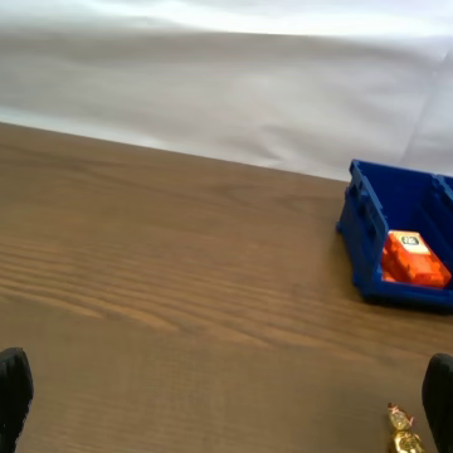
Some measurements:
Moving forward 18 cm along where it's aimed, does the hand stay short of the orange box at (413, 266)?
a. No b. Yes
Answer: b.
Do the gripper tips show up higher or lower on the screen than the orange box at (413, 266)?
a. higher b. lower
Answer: b.
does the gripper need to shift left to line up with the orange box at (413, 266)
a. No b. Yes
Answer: a.
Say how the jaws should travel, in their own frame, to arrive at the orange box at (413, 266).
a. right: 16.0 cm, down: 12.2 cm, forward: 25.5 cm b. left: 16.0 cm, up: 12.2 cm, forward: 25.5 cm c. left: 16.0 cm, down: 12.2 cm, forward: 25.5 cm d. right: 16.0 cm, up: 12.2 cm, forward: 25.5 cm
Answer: a.
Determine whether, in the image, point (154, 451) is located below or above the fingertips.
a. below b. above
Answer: a.
